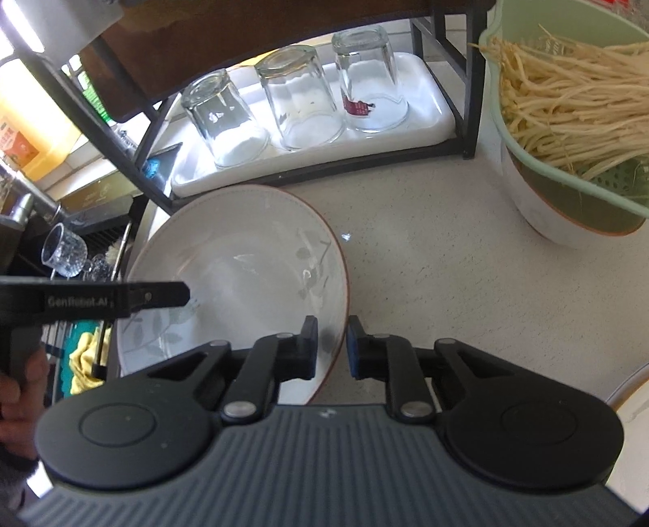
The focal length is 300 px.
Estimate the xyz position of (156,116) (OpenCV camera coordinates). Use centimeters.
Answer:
(-17.4, -13.5, 24.4)

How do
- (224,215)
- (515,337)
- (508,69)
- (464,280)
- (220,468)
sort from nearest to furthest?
(220,468), (508,69), (515,337), (464,280), (224,215)

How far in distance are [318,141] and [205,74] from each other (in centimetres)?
12.7

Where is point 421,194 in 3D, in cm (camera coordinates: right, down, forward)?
(6.9, -4.2, 21.6)

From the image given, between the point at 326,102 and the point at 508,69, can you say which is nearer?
the point at 508,69

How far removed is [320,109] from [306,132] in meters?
0.025

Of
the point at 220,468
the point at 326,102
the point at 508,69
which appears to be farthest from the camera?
the point at 326,102

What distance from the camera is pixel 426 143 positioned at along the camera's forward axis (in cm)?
22.1

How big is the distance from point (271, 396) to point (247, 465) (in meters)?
0.026

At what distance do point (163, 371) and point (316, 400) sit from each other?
0.395 ft

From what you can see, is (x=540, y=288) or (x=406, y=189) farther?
(x=406, y=189)

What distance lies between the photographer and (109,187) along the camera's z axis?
0.351 metres

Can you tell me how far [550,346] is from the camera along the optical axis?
0.144 meters

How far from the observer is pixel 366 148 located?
0.748 ft

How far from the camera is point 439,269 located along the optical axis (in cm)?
18.7

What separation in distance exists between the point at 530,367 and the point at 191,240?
248 mm

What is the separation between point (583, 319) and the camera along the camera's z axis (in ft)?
0.471

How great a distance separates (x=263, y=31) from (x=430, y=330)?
0.853ft

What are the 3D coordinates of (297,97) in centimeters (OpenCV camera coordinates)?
(-2.8, -13.3, 23.6)

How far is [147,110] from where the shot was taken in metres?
0.239

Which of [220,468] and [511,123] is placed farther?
[511,123]

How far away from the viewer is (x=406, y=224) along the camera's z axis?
8.18 inches

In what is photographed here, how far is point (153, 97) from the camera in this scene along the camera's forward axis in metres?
0.235
